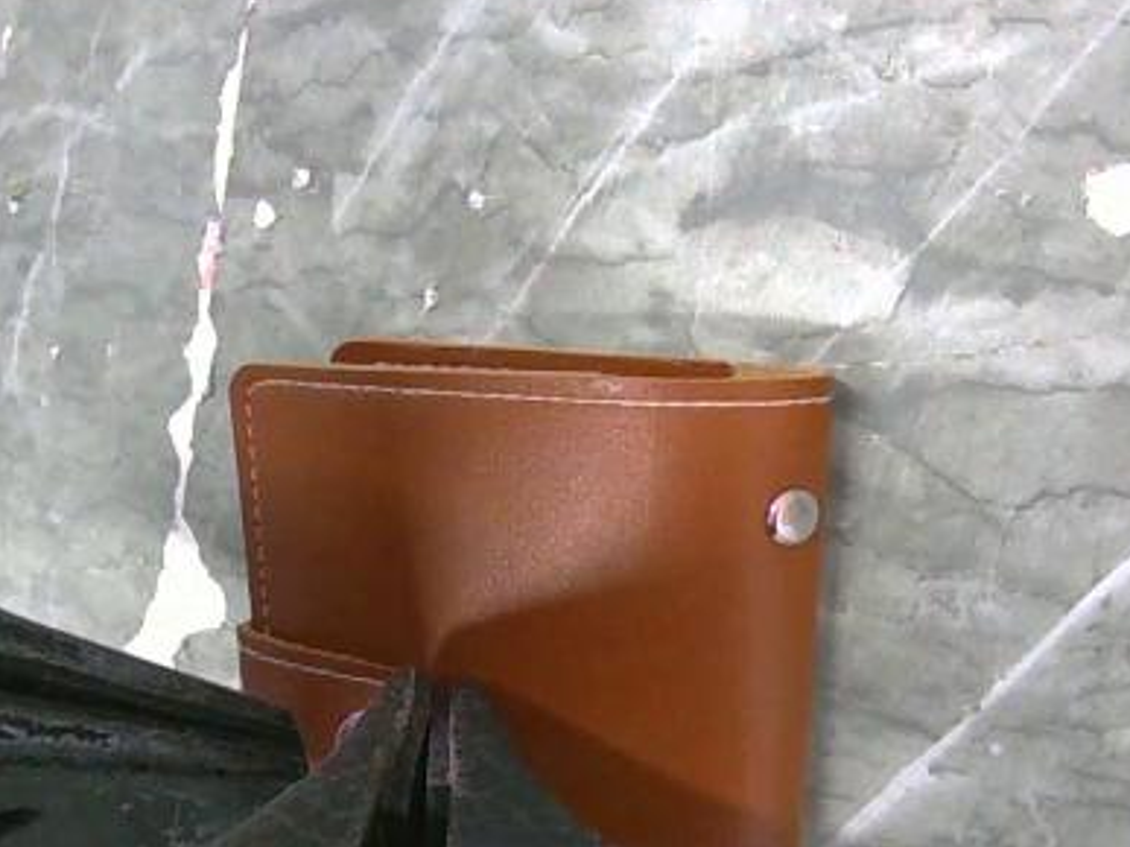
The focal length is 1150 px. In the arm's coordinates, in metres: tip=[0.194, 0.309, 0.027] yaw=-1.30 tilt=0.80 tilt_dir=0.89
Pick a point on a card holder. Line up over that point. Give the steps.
Card holder: pixel (562, 527)
Where the gripper would land: (526, 651)
Error right in the picture ≈ 0.014 m
Error up in the picture ≈ 0.023 m
Picture right, in the arm's axes = (cos(yaw), sin(yaw)) = (cos(-1.30), sin(-1.30)) = (0.267, -0.964)
Picture up, in the arm's axes = (-sin(yaw), cos(yaw)) = (0.964, 0.267)
Move = error right · picture right + error up · picture up = 0.014 · (0.267, -0.964) + 0.023 · (0.964, 0.267) = (0.026, -0.007) m
Target = tip + move = (0.194, 0.309) + (0.026, -0.007) = (0.220, 0.302) m
Distance to move = √(0.026² + (-0.007)²) = 0.027 m
Lined up already (within 0.02 m)? 0.027 ≥ 0.02, so no
